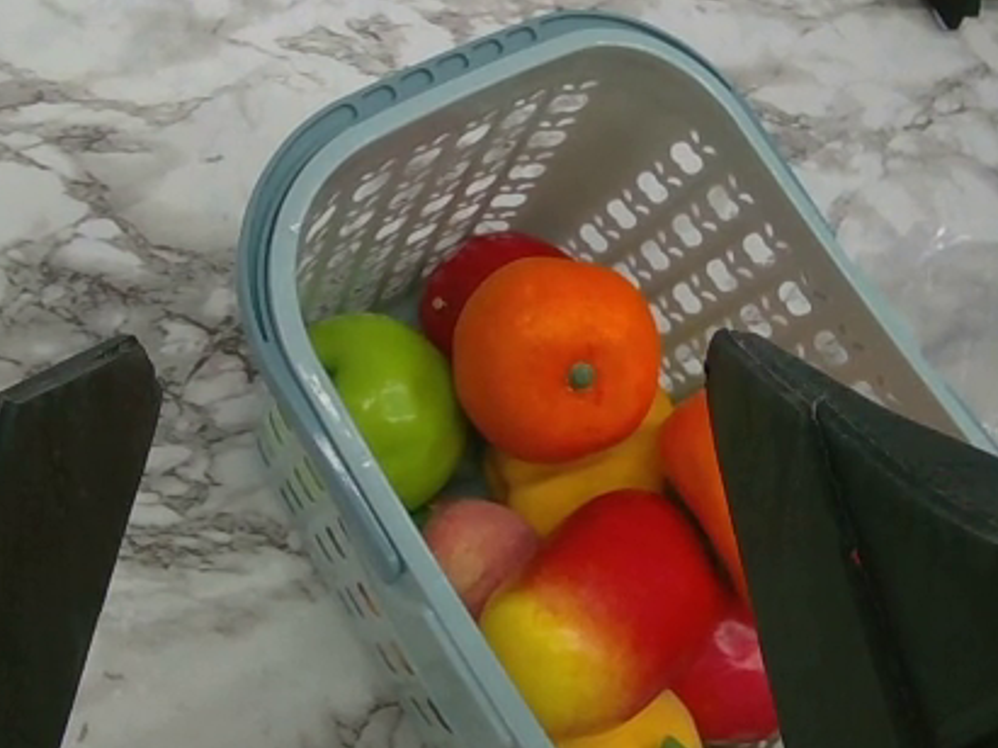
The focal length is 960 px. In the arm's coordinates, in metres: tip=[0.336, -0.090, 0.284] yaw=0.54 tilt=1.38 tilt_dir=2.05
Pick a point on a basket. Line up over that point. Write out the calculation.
Basket: at (581, 132)
Spot straight below the gripper: (219, 593)
Error right in the image ≈ 0.103 m
Error up in the image ≈ 0.156 m
Image right, in the arm's axes = (cos(yaw), sin(yaw)) = (cos(0.54), sin(0.54)) = (0.858, 0.514)
Image up, in the arm's axes = (-sin(yaw), cos(yaw)) = (-0.514, 0.858)
Move = error right · image right + error up · image up = 0.103 · (0.858, 0.514) + 0.156 · (-0.514, 0.858) = (0.008, 0.187) m
Goal = tip + move = (0.336, -0.090) + (0.008, 0.187) = (0.344, 0.097) m
Distance to move = √(0.008² + 0.187²) = 0.187 m
Already lined up (within 0.02 m)? 0.187 ≥ 0.02, so no
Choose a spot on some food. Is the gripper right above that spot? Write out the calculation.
Food: at (554, 333)
Spot straight below the gripper: (219, 593)
Error right in the image ≈ 0.088 m
Error up in the image ≈ 0.071 m
Image right, in the arm's axes = (cos(yaw), sin(yaw)) = (cos(0.54), sin(0.54)) = (0.858, 0.514)
Image up, in the arm's axes = (-sin(yaw), cos(yaw)) = (-0.514, 0.858)
Move = error right · image right + error up · image up = 0.088 · (0.858, 0.514) + 0.071 · (-0.514, 0.858) = (0.039, 0.106) m
Goal = tip + move = (0.336, -0.090) + (0.039, 0.106) = (0.375, 0.016) m
Distance to move = √(0.039² + 0.106²) = 0.113 m
Lined up (within 0.02 m)? 0.113 ≥ 0.02, so no
